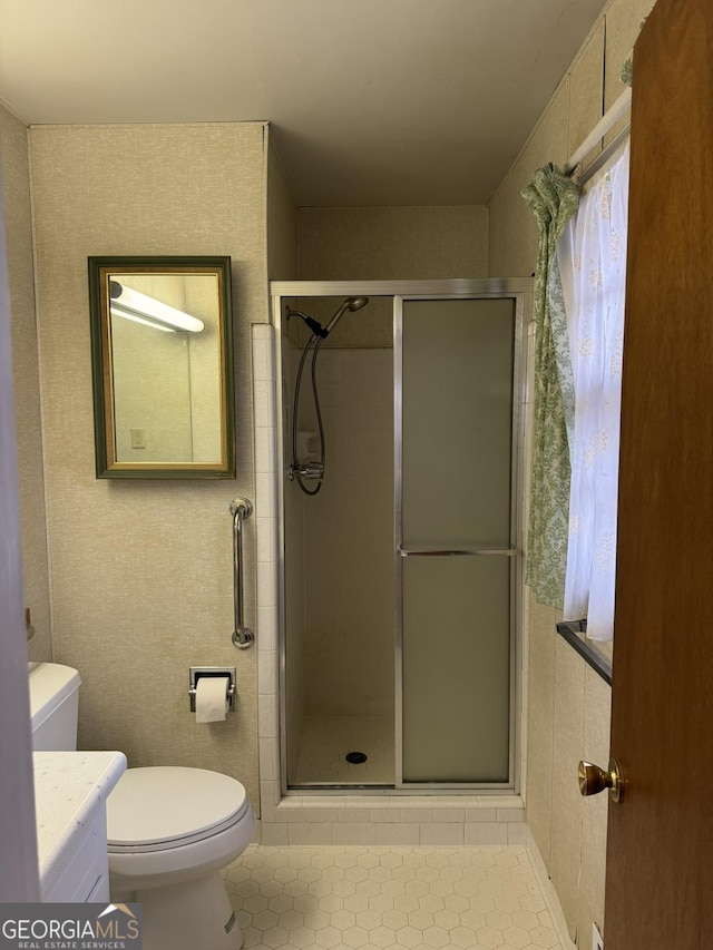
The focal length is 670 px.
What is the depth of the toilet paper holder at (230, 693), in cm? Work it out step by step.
Edges: (188, 689), (236, 689)
Actual span ~ 16.9 cm
Span in the image = 236 - 188 = 48 px
Distance = focal length * actual span / span in the image = 670 * 16.9 / 48 = 235.9 cm
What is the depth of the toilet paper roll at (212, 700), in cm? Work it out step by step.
Edges: (212, 677), (212, 723)
Actual span ~ 15.7 cm
Span in the image = 723 - 677 = 46 px
Distance = focal length * actual span / span in the image = 670 * 15.7 / 46 = 228.7 cm
